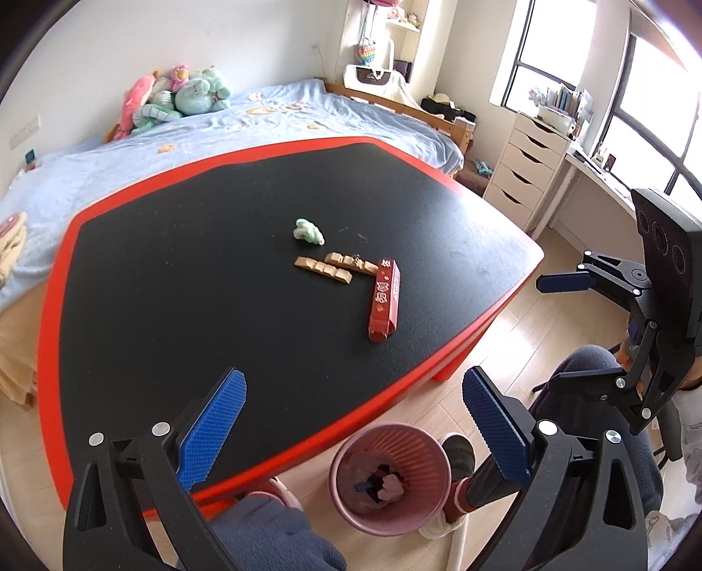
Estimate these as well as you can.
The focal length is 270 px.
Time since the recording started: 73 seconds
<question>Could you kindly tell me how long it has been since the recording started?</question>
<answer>It has been 73 seconds since the recording started.</answer>
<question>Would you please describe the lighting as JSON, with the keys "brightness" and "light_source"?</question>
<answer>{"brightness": "bright", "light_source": "daylight from windows"}</answer>
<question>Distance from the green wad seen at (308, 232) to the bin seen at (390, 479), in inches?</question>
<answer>~20.3 inches.</answer>
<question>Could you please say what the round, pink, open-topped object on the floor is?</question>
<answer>It is a waste bin with some rubbish inside.</answer>
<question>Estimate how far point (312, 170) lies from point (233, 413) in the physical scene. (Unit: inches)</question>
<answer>~16.6 inches.</answer>
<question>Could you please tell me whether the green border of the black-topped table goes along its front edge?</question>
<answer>The border is red, not green.</answer>
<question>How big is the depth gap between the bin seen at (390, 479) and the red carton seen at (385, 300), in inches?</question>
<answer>~9.5 inches.</answer>
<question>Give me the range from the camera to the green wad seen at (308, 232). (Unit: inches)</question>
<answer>~11.1 inches.</answer>
